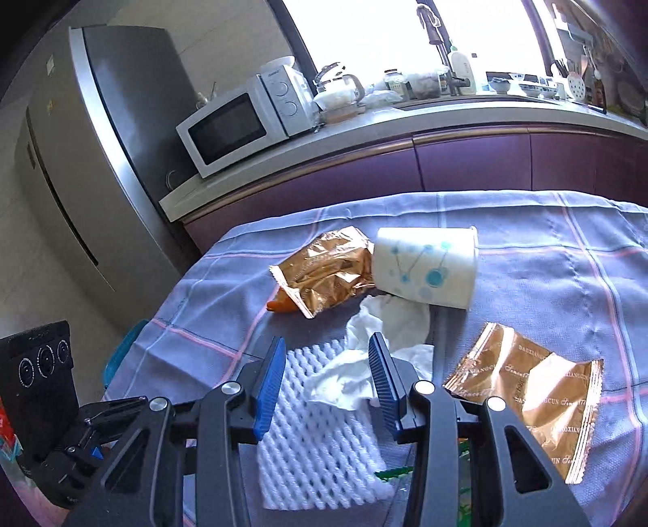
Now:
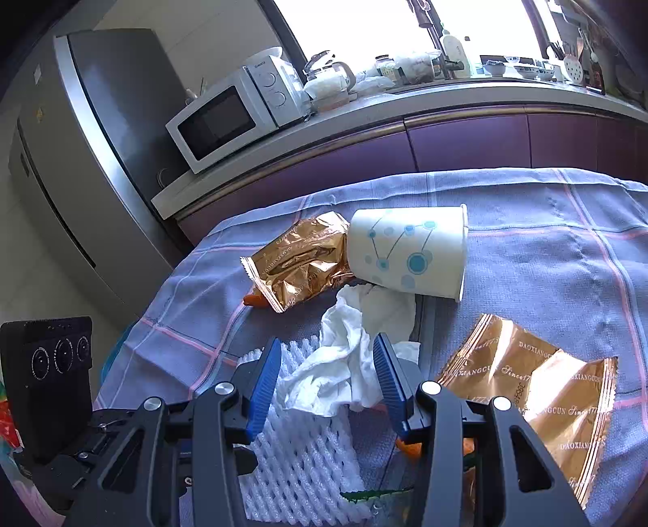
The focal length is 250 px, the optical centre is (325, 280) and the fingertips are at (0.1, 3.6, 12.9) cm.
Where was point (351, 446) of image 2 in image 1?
[374, 435]
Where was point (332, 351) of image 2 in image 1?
[355, 354]
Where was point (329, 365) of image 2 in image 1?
[352, 365]
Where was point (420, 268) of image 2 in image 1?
[437, 283]
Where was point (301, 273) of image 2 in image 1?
[327, 283]
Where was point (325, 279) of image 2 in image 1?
[349, 289]
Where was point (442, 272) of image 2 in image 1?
[456, 286]
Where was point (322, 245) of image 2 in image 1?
[347, 258]
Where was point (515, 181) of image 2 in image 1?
[517, 204]
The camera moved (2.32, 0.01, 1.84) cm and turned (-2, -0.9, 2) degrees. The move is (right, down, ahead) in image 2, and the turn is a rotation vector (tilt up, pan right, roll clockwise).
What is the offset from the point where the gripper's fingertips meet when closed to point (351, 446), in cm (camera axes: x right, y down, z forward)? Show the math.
Same point in image 1: (374, 435)
Lens distortion: too large to triangulate
Estimated depth ≈ 11.3 cm
Right of the camera ≈ 1.4 cm
Down from the camera ≈ 9.0 cm
Offset = (right, down, depth) − fingertips = (1.4, 9.0, 11.3) − (0.1, 3.6, 12.9) = (1.3, 5.4, -1.6) cm
If I closed now, would that point be between the fingertips? no
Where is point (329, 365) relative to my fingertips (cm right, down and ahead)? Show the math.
Same point in image 1: (352, 365)
Lens distortion: too large to triangulate
Estimated depth ≈ 13.4 cm
Right of the camera = (x − centre x) × depth / focal length = (329 − 325) × 13.4 / 250 = 0.2 cm
Down from the camera = (y − centre y) × depth / focal length = (365 − 280) × 13.4 / 250 = 4.6 cm
Offset = (right, down, depth) − fingertips = (0.2, 4.6, 13.4) − (0.1, 3.6, 12.9) = (0.1, 1.0, 0.5) cm
If I closed now, would that point be between the fingertips? maybe
